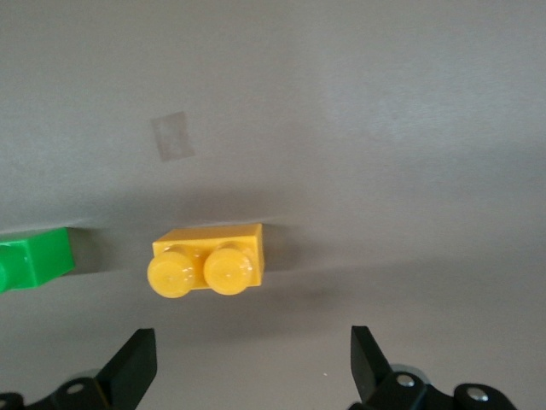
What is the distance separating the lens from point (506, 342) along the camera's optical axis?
0.775 feet

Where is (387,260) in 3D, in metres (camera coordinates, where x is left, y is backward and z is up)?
(-0.078, -0.230, -0.036)

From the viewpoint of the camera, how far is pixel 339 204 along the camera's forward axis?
0.740ft

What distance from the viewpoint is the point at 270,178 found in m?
0.224

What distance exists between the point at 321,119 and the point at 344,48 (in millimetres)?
47

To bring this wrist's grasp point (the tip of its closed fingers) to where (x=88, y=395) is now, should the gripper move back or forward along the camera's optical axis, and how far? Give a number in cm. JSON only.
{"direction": "back", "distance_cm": 6.5}

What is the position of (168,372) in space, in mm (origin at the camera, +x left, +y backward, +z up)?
(80, -245, -122)

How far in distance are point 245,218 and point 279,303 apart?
6.6cm

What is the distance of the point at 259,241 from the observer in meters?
0.208

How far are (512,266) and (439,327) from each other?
6.5cm

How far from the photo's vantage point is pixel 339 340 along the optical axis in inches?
9.40

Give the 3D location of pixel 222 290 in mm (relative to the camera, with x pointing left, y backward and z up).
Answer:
(29, -179, -44)

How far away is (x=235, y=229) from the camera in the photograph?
0.217 meters

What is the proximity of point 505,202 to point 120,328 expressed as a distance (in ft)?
0.937

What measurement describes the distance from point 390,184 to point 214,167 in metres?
0.119

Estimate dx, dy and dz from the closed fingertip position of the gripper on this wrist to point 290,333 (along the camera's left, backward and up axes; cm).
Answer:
(-2.1, -7.5, -2.8)

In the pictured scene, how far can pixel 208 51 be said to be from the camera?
0.698 feet

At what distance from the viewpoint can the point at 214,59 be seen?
0.213 metres

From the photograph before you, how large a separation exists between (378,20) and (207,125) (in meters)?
0.128

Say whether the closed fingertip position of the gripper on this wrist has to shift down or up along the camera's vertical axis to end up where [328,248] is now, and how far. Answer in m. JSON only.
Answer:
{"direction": "up", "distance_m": 0.034}

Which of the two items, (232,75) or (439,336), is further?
(439,336)

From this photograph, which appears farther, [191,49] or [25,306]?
[25,306]

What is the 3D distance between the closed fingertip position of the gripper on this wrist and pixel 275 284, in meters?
0.071

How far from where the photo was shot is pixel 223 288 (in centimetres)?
17.9
